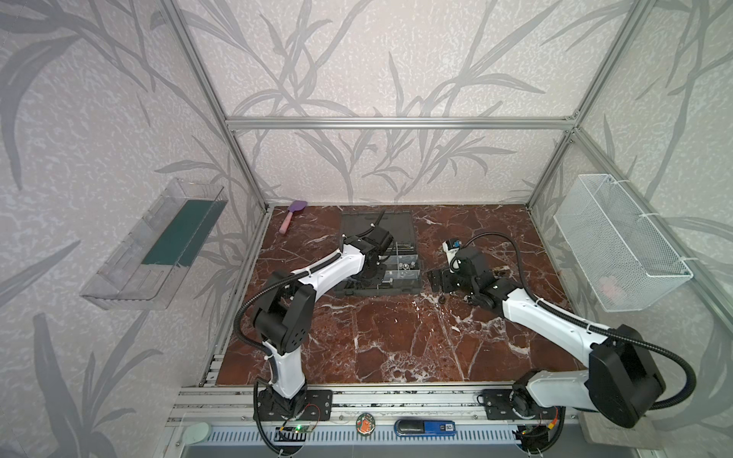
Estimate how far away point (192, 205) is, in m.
0.798
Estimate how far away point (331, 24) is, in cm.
76.9
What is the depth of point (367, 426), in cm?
71.7
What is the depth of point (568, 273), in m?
1.052
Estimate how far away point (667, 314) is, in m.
0.683
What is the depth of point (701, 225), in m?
0.611
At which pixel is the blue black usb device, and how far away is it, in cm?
(406, 426), 67.3 cm
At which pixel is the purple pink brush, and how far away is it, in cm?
(297, 204), 125.5 cm
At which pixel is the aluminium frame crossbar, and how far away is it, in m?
(544, 123), 0.965 m
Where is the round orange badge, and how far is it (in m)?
(366, 422), 0.724 m
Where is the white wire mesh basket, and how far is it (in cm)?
(641, 271), 60.9 cm
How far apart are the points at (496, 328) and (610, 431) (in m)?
0.339
